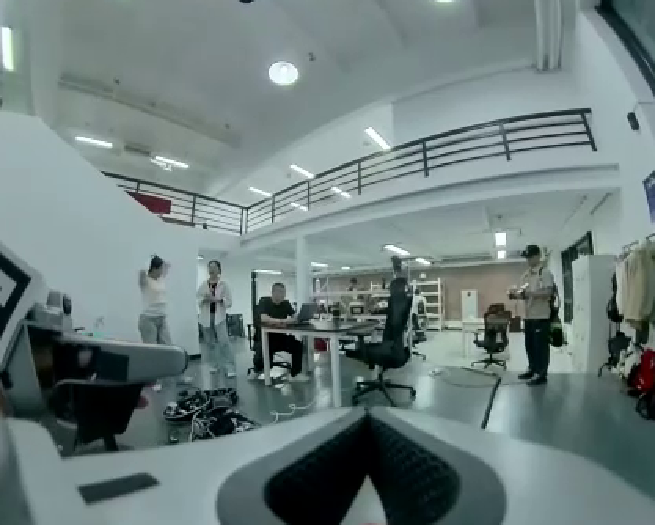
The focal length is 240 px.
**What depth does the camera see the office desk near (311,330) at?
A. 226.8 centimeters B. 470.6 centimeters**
A. 226.8 centimeters

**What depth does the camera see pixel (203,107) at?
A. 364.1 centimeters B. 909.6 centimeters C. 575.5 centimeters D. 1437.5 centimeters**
C. 575.5 centimeters

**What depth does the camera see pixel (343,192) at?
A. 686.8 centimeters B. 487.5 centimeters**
B. 487.5 centimeters

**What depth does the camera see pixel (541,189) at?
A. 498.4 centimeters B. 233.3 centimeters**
B. 233.3 centimeters

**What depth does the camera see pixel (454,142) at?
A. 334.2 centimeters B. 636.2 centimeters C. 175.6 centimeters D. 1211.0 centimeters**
A. 334.2 centimeters

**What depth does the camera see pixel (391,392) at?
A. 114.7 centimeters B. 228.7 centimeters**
B. 228.7 centimeters

